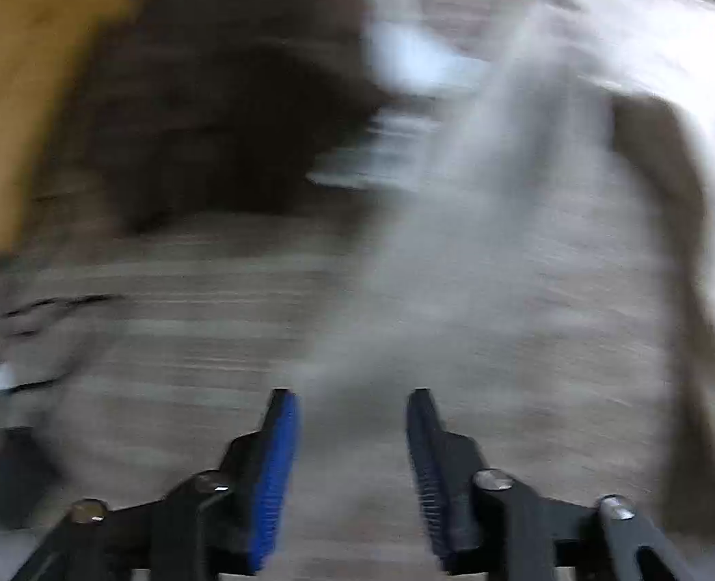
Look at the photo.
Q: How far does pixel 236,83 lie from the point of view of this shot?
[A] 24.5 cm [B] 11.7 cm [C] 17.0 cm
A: [A] 24.5 cm
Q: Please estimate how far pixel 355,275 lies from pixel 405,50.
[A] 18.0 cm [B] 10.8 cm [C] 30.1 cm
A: [A] 18.0 cm
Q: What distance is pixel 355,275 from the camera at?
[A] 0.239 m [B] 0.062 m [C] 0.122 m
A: [A] 0.239 m
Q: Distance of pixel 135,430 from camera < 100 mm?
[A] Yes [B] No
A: [B] No
